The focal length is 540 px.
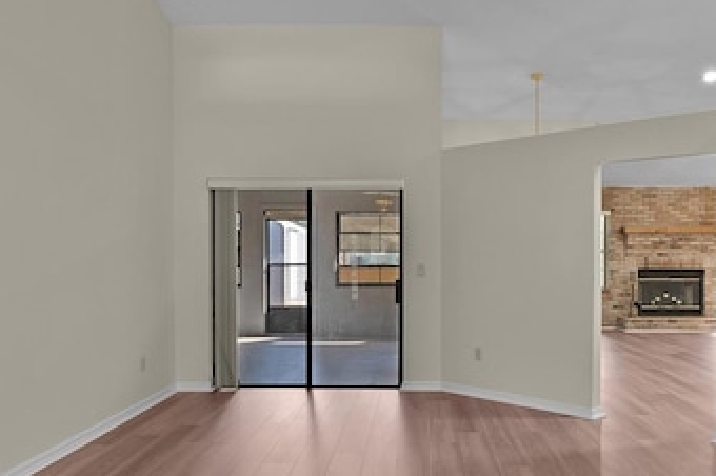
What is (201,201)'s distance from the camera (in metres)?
5.48

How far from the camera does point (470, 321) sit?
4.94 m

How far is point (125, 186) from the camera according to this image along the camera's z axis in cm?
466

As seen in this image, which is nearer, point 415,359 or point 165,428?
point 165,428

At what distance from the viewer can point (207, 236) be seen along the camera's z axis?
215 inches

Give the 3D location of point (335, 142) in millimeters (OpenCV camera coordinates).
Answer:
(-168, -916, 5365)

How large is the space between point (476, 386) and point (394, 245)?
162 cm

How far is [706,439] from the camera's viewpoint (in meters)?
3.46

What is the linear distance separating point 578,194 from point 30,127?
3857mm

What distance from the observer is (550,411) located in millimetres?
4295

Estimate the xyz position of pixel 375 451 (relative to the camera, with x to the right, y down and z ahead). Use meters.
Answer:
(0.14, 1.43, 3.50)

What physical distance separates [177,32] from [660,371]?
250 inches

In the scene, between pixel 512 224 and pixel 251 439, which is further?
pixel 512 224

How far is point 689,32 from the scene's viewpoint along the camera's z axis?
4.87m

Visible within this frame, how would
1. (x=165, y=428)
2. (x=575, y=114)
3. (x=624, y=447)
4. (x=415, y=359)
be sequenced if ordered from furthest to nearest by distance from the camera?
(x=575, y=114) → (x=415, y=359) → (x=165, y=428) → (x=624, y=447)

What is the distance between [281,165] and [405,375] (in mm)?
2382

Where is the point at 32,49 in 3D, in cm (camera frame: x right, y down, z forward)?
(-194, -113, 365)

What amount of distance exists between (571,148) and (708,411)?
253cm

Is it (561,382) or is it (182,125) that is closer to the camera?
(561,382)

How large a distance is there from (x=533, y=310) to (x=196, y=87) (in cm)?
382

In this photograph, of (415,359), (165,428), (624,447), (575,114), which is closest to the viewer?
(624,447)

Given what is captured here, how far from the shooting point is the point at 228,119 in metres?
5.47

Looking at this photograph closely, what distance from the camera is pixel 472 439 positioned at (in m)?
3.69
